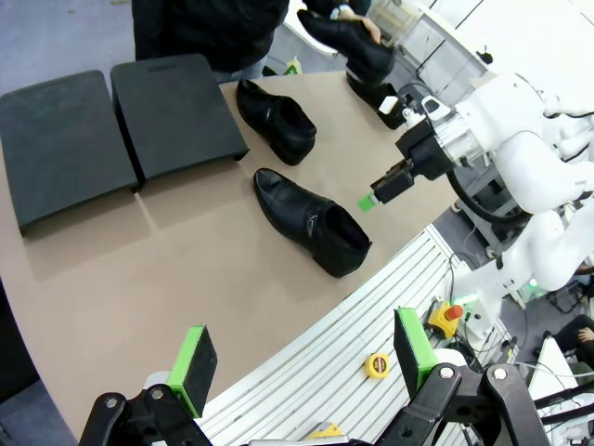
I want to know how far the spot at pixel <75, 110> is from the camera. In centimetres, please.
45.7 cm
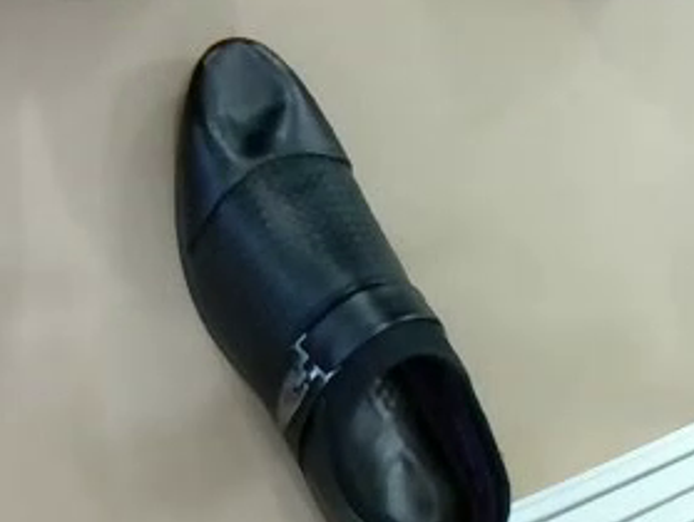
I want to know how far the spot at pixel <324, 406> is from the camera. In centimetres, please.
39.2 cm
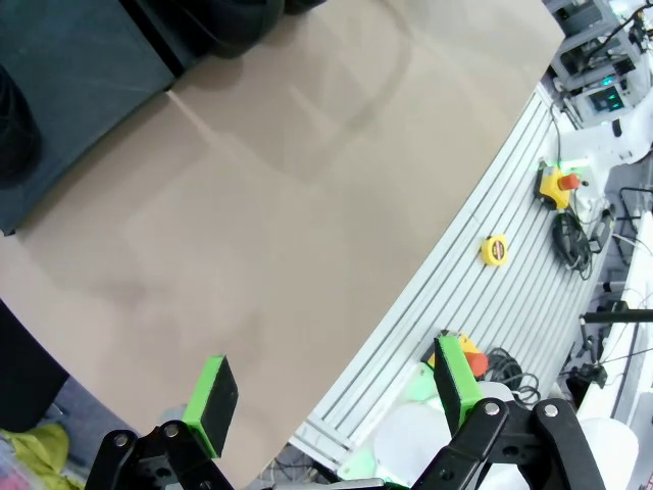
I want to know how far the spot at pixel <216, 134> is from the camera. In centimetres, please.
37.3 cm
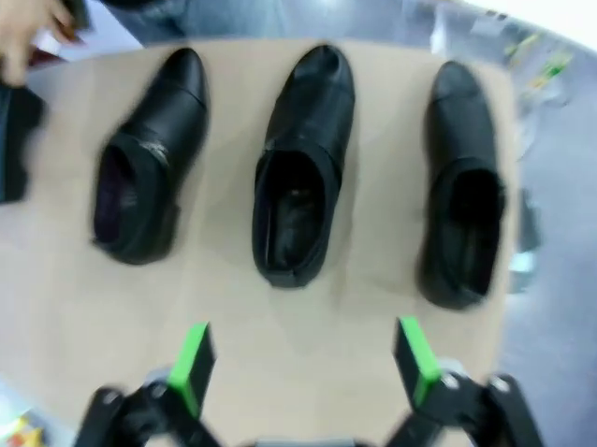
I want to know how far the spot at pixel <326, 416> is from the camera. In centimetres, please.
34.5 cm
